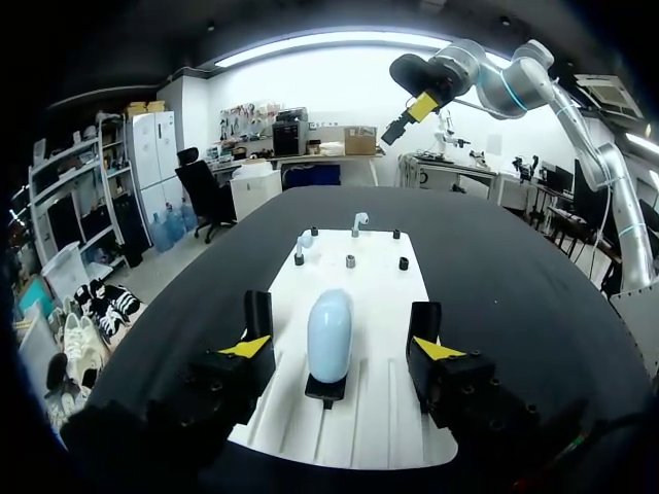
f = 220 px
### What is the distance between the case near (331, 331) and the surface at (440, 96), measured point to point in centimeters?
~30.4 centimeters

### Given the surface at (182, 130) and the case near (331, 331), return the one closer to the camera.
the case near (331, 331)

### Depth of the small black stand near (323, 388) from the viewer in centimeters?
~10.0 centimeters

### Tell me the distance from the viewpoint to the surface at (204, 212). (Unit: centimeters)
~209.0 centimeters

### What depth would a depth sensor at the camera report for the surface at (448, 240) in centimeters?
~32.6 centimeters

